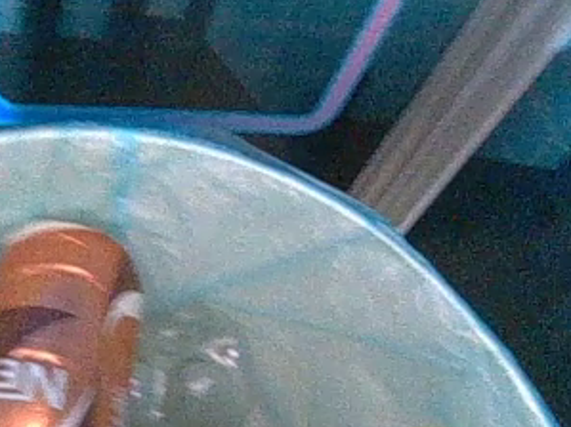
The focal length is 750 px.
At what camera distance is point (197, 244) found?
268 millimetres

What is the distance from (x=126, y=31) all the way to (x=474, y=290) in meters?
0.29

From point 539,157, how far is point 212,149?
28.0 cm

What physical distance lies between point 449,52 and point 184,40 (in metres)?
0.17

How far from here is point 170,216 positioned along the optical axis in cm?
26.0

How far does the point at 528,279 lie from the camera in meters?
0.48

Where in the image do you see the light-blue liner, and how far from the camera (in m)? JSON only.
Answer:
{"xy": [392, 319], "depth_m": 0.256}

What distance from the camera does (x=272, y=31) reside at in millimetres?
427

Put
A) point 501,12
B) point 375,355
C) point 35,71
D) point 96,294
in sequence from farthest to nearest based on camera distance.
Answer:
point 501,12, point 35,71, point 375,355, point 96,294

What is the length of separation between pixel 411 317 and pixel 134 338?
0.09 metres

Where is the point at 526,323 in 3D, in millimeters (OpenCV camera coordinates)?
(151, 69, 481)

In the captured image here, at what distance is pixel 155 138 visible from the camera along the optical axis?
24.3 cm

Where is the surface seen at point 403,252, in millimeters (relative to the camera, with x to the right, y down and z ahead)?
(39, 13, 251)

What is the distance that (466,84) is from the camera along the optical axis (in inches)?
18.66

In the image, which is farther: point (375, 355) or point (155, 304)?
point (155, 304)

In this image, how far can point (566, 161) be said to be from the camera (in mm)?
444

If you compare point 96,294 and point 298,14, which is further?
point 298,14

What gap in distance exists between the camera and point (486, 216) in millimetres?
509
